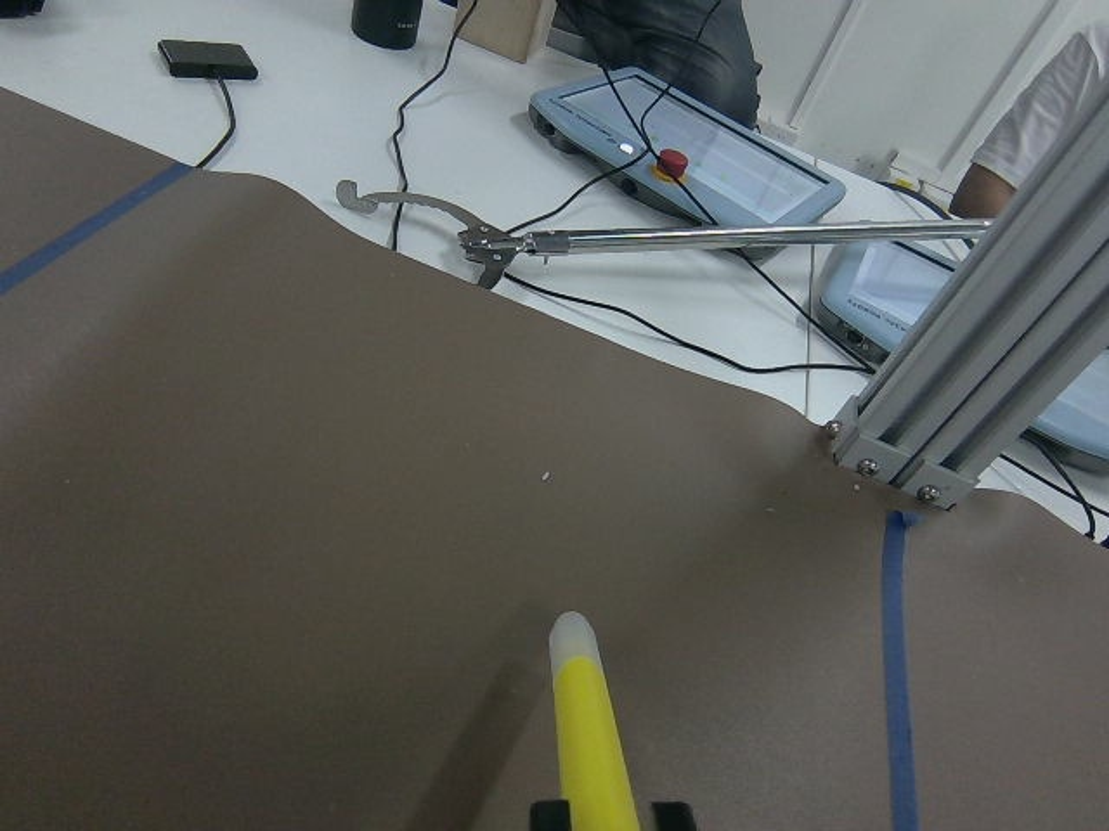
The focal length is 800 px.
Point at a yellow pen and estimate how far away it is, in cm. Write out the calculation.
Location: (591, 757)
Edges: (556, 731), (614, 718)
Apparent size = sqrt((614 - 556)**2 + (731 - 718)**2) = 59 px
Real size ~ 1.5 cm
Depth = focal length * real size / apparent size = 800 * 1.5 / 59 = 20.3 cm
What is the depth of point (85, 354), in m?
0.32
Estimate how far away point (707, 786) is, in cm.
26.6
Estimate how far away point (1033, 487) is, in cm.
63.2
